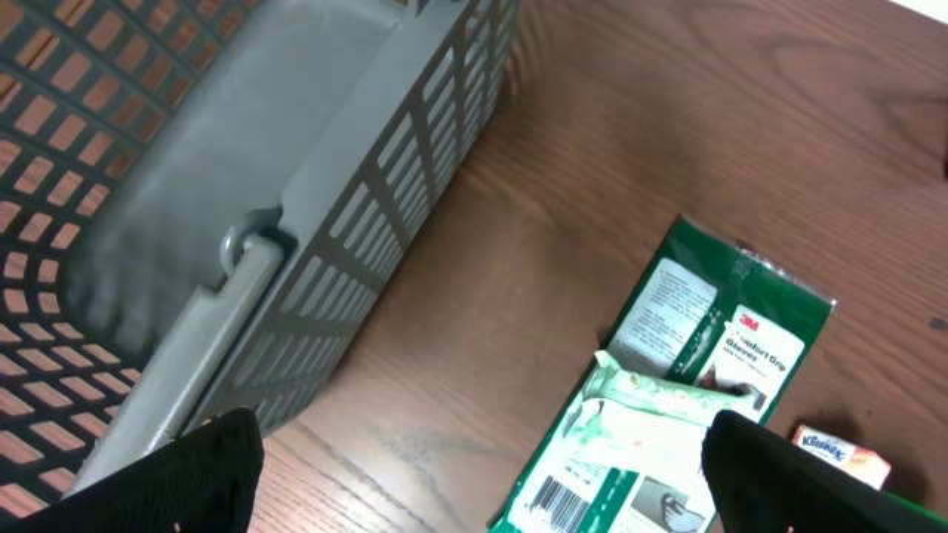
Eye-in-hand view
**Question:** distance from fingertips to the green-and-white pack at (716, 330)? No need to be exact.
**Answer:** 34 cm

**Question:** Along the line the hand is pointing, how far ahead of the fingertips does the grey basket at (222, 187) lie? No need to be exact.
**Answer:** 32 cm

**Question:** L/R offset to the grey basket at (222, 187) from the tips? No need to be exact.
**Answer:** left 22 cm

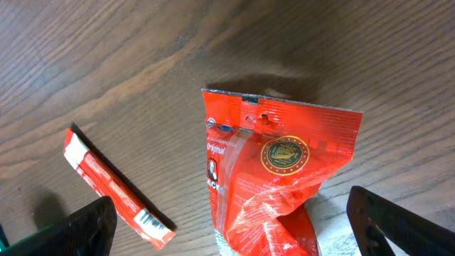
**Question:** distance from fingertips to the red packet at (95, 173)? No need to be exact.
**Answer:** 19 cm

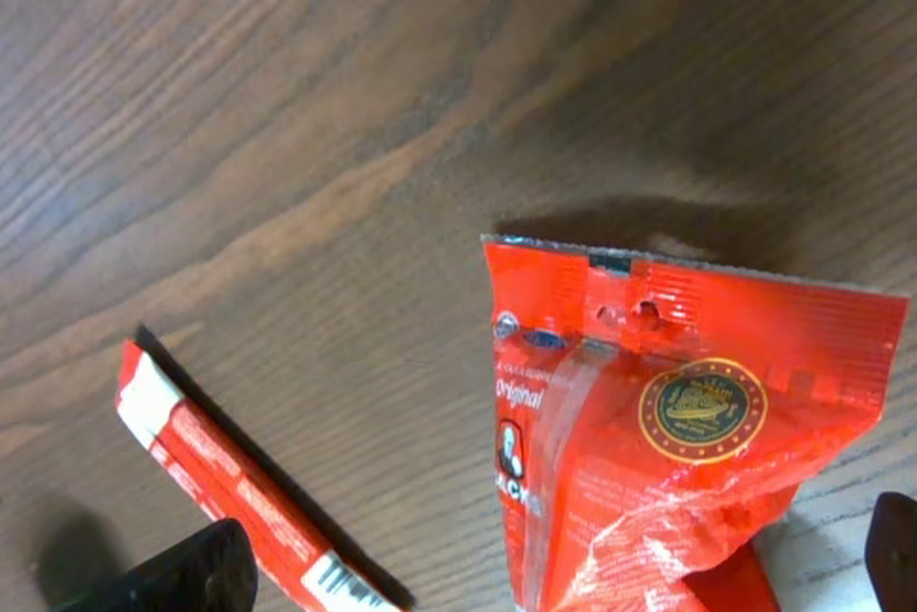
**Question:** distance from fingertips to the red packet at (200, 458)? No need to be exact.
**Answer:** 19 cm

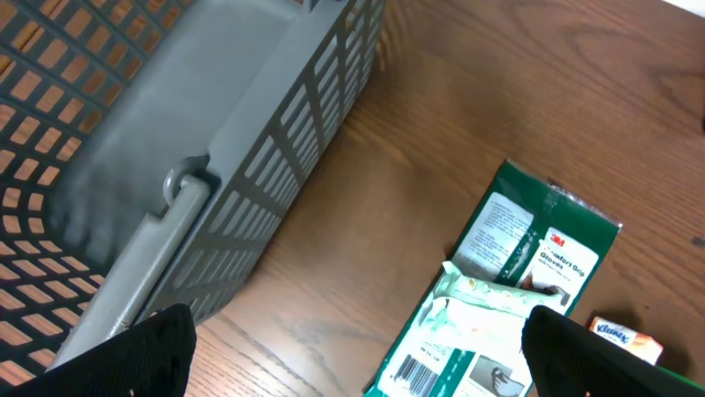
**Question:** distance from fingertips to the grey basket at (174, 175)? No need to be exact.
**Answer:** 9 cm

